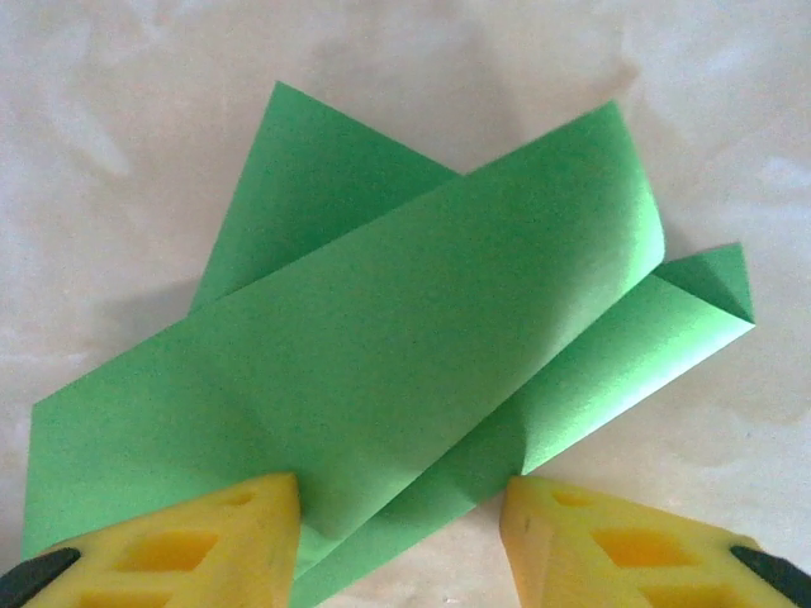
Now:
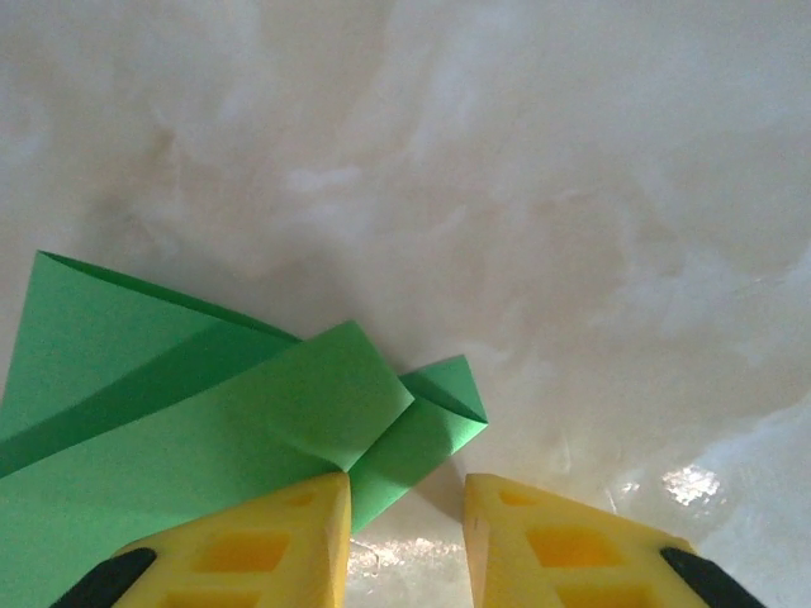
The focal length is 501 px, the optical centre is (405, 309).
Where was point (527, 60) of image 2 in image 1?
out of view
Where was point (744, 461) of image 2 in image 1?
out of view
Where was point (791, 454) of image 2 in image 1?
out of view
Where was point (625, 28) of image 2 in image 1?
out of view
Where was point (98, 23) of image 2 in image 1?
out of view
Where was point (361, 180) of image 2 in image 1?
out of view
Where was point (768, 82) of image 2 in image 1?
out of view
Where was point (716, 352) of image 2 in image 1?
out of view
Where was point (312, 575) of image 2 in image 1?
on the gripper
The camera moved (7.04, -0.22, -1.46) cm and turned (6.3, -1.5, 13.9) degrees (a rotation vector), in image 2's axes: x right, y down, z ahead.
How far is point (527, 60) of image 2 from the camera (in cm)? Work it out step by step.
Same point in image 1: out of view, so can't triangulate
Depth by eye ≈ 8.1 cm
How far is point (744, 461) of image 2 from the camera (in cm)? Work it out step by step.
Same point in image 1: out of view, so can't triangulate
Depth by eye ≈ 8.6 cm
